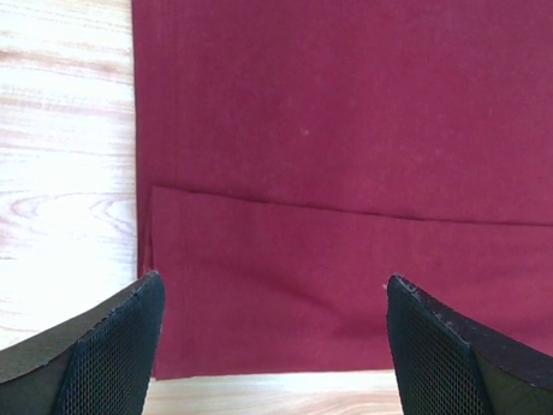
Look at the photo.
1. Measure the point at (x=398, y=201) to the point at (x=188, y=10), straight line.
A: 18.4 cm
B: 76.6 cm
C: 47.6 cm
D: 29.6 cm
A: 18.4 cm
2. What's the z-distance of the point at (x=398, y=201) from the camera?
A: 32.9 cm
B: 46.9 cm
A: 32.9 cm
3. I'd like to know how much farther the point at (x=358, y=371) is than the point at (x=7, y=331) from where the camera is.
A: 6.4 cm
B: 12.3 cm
A: 6.4 cm
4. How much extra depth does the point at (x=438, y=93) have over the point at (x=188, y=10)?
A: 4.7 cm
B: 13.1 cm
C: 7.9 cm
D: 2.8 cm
A: 4.7 cm
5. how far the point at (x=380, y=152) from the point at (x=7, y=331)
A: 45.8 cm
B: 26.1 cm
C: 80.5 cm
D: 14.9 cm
B: 26.1 cm
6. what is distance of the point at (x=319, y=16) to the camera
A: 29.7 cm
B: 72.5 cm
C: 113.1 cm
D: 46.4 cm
A: 29.7 cm
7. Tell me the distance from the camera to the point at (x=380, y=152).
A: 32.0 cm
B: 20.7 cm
A: 32.0 cm
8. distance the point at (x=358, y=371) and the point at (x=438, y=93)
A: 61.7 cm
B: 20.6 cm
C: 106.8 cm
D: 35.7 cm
B: 20.6 cm
